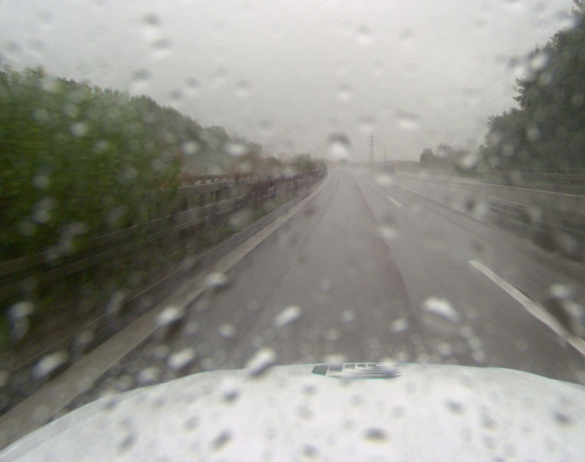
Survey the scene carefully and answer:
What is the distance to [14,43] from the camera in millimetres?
4569

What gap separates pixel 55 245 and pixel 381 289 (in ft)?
12.0

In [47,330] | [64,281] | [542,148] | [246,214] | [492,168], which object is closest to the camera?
[47,330]

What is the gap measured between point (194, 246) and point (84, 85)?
13.8 ft

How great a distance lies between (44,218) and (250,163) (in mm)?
17349

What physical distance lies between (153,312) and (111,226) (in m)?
1.13

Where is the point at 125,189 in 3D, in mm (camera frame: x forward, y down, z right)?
(6301, -505, -1861)

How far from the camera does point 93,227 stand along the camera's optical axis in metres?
5.66

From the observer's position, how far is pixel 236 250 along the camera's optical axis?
10059 millimetres

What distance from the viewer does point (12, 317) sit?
478cm

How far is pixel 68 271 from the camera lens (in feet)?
19.5

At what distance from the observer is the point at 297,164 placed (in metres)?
37.1

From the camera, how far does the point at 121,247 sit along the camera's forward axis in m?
6.51

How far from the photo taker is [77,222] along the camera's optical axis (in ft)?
17.9

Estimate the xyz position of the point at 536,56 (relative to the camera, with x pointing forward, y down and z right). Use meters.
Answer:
(44.56, -15.52, 22.01)

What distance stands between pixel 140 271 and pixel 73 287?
119 centimetres

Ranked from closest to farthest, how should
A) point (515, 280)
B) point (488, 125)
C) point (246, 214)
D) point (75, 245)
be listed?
1. point (75, 245)
2. point (515, 280)
3. point (246, 214)
4. point (488, 125)

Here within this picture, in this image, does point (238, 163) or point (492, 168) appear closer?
point (238, 163)

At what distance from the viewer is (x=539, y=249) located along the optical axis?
30.0 ft

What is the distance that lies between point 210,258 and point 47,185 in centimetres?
436

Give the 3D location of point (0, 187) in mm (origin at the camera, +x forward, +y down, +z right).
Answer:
(4831, -402, -2440)

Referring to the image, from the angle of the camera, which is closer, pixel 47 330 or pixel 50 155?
pixel 50 155

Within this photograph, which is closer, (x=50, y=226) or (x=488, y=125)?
(x=50, y=226)
